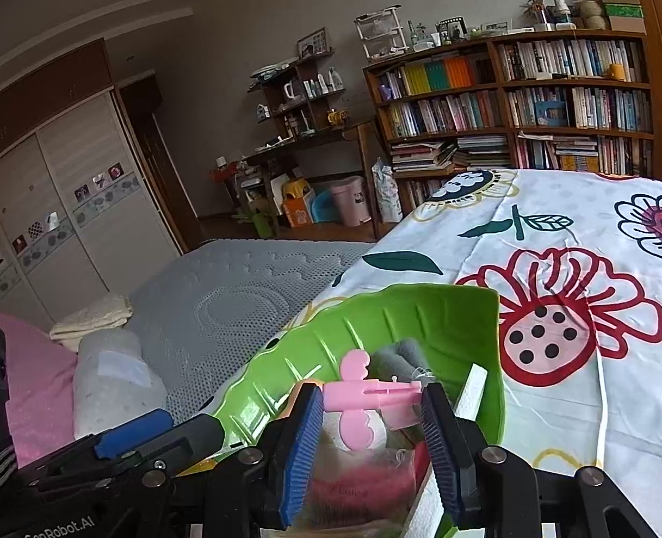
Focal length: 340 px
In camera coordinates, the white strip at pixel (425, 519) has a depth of 0.098 m.
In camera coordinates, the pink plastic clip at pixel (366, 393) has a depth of 0.123 m.
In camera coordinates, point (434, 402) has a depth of 0.098 m.
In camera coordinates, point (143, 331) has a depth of 1.289 m.
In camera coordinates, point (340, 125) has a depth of 2.143 m.
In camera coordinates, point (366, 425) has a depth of 0.114 m.
